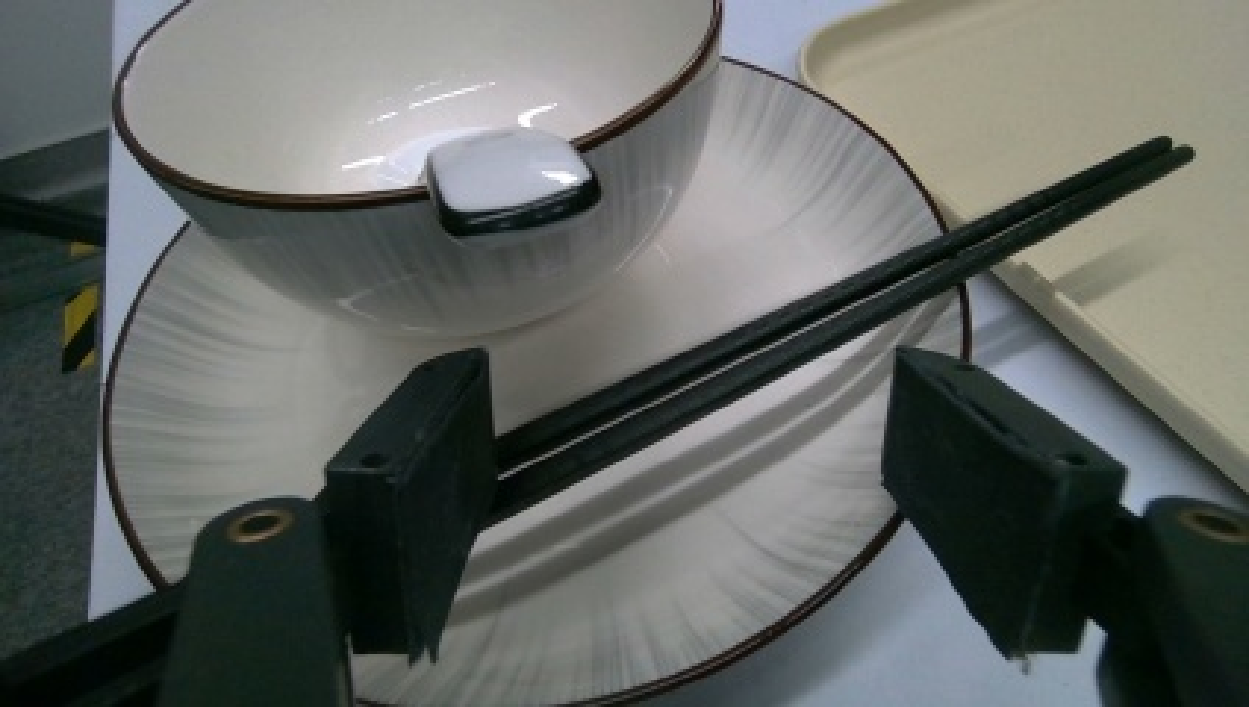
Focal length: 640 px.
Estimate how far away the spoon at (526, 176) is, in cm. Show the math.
Real size ≈ 1.7 cm
Opposite edges: (432, 192), (586, 166)
Size in the image = √((586 − 432)² + (192 − 166)²) = 156 px
Distance from the camera = focal length × real size ÷ size in the image = 640 × 1.7 ÷ 156 = 7.0 cm
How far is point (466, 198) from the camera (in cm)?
6.6
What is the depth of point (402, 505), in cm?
6.5
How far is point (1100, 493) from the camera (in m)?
0.062
